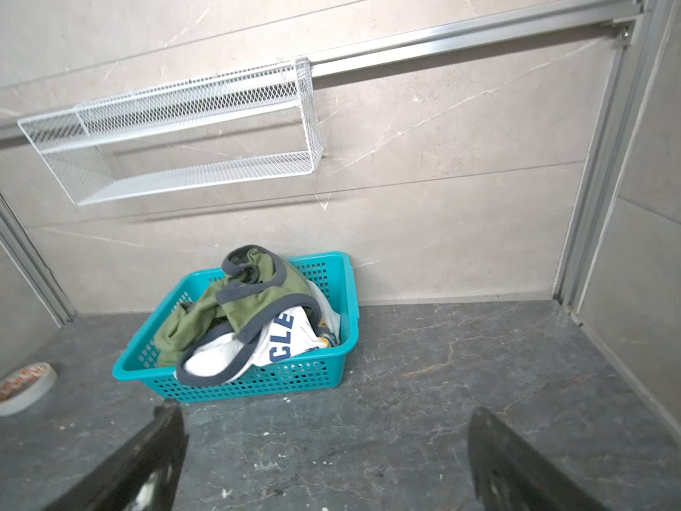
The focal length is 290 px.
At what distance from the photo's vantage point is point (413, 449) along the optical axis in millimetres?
357

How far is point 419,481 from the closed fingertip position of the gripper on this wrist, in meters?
0.315

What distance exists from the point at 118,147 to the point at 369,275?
538mm

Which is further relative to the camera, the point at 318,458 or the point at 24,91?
the point at 24,91

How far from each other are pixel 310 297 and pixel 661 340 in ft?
1.596

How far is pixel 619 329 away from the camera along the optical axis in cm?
47.0

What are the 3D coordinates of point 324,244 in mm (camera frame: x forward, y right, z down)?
(582, -36, -21)

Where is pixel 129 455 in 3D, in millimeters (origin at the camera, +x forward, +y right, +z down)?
(70, -53, 47)

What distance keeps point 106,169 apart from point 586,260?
0.867 metres

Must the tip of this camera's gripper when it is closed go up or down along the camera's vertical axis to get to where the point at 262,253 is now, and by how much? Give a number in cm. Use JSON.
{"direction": "up", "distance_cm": 5.4}

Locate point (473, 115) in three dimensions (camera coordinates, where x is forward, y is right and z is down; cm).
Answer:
(45.7, 20.8, -20.7)

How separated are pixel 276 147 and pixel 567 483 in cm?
50.8

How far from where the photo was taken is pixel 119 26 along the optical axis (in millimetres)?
448

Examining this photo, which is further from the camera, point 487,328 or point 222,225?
point 222,225

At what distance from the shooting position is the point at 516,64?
0.424m

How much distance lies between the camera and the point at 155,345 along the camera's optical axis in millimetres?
390

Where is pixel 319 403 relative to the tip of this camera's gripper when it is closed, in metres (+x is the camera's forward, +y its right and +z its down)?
(0.329, -0.028, 0.154)

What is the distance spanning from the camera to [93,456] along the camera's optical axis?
387mm

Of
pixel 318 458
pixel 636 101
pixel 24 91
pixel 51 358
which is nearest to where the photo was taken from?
pixel 318 458

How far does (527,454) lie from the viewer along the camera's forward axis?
7.1 cm

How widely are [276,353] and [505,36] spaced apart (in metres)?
0.500

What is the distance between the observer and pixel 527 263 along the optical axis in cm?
55.7

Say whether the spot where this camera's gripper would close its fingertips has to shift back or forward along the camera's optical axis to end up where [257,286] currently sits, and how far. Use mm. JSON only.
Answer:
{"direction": "forward", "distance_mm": 298}

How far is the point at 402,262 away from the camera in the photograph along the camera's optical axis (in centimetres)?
58.4

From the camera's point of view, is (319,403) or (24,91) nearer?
(319,403)

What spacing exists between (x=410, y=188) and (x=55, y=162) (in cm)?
58.1

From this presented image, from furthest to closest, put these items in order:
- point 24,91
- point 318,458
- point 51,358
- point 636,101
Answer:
point 51,358
point 24,91
point 636,101
point 318,458
